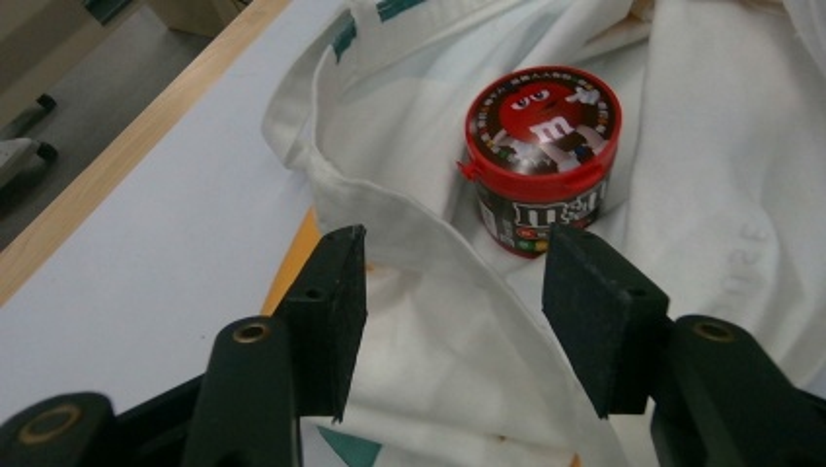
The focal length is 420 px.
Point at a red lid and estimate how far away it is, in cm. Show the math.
Position in the image: (542, 123)
Edges: (466, 126), (615, 139)
Apparent size = sqrt((615 - 466)^2 + (139 - 126)^2) = 150 px
True size: about 6.1 cm
Depth = focal length * true size / apparent size = 420 * 6.1 / 150 = 17.1 cm
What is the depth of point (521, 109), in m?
0.179
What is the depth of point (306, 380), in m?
0.075
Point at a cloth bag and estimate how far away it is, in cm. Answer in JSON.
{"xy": [468, 397], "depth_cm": 15.4}
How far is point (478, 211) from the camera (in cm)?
24.4
